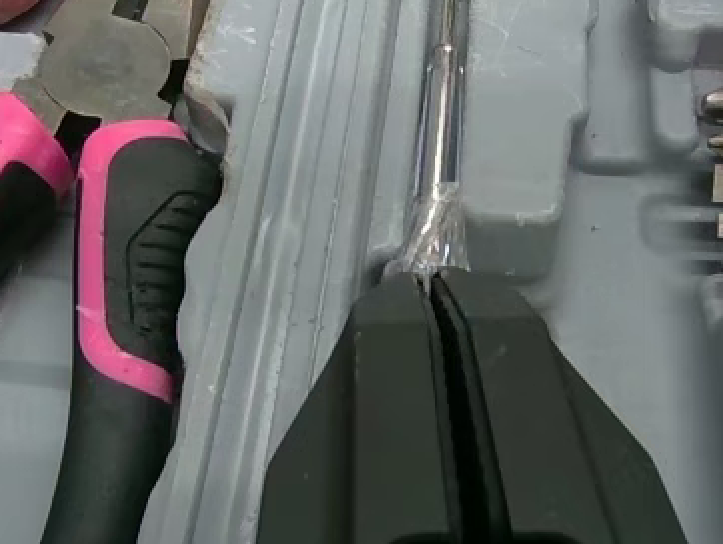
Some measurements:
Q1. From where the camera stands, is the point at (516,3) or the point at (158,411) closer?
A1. point at (158,411)

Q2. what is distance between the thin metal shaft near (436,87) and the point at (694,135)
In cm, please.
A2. 4.2

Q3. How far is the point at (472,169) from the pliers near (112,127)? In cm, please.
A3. 5.6

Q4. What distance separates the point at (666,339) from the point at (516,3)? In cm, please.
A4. 6.2

